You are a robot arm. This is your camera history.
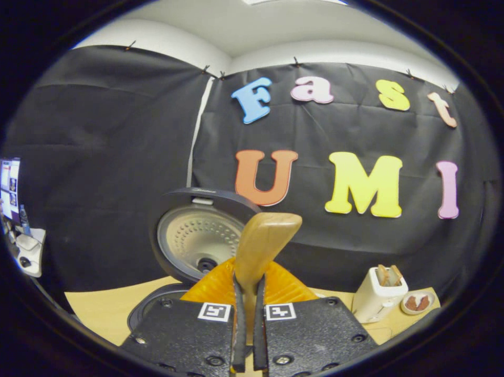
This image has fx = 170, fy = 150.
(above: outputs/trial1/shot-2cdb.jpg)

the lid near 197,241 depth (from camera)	10.3 inches
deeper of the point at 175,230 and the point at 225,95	The point at 225,95
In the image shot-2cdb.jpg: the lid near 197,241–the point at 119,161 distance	35.6 inches
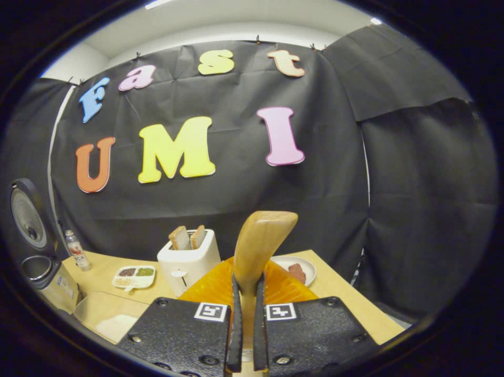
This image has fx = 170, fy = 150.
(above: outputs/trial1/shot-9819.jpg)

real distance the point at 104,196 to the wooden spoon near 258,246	32.9 inches
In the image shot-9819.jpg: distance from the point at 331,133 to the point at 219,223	27.2 inches
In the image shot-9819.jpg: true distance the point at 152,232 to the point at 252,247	27.2 inches
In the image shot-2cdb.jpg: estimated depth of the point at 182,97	33.9 inches
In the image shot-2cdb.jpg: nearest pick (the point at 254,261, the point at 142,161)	The point at 254,261
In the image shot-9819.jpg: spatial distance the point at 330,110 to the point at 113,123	43.5 inches
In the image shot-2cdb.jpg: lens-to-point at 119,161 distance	30.0 inches
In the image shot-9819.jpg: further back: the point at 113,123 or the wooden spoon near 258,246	The point at 113,123
